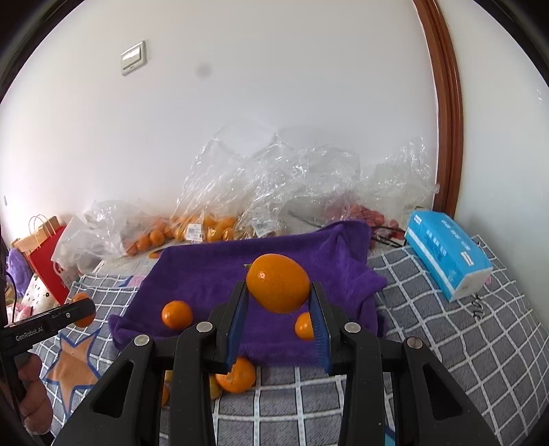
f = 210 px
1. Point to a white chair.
I'd need a view that shows the white chair, and this one doesn't.
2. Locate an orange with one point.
278,282
